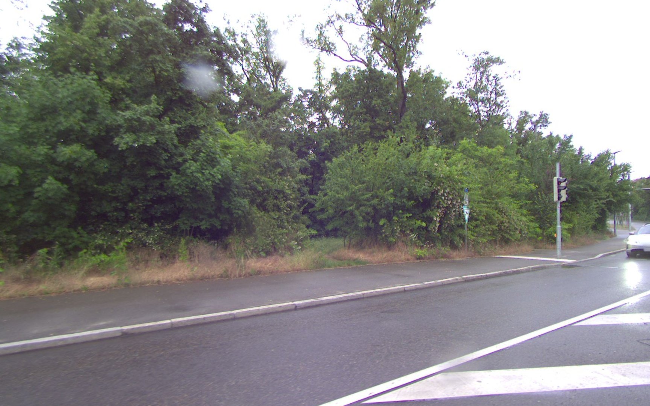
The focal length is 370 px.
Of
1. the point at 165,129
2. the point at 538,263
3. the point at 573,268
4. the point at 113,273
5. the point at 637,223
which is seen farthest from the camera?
the point at 637,223

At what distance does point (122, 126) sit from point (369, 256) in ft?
29.1

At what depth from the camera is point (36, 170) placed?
9.12m

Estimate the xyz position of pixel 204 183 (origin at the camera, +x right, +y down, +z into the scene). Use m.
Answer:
(-3.56, -0.54, 10.86)

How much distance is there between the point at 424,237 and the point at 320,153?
17.8 metres

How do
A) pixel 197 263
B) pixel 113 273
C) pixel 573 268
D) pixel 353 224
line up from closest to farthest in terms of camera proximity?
1. pixel 113 273
2. pixel 197 263
3. pixel 573 268
4. pixel 353 224

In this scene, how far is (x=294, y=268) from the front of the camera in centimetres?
1143

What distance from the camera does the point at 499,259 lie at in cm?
1328

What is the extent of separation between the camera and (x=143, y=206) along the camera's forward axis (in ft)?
37.2

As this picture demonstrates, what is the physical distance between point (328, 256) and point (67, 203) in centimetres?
812

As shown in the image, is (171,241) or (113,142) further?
(171,241)

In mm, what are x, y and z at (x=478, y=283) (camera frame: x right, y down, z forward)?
(3606, 1823, 8732)

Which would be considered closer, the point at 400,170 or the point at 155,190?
the point at 155,190

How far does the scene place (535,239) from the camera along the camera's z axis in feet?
70.3

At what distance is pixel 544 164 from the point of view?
2170 centimetres

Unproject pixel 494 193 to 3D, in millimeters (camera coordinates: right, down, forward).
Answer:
(8280, -447, 18352)

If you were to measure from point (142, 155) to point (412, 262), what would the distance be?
8863mm

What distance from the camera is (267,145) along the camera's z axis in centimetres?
1308

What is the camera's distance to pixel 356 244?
16128mm

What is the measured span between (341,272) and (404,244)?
215 inches

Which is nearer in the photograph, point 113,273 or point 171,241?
point 113,273

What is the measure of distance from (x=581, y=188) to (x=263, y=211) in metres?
20.6

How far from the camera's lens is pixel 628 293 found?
757 centimetres
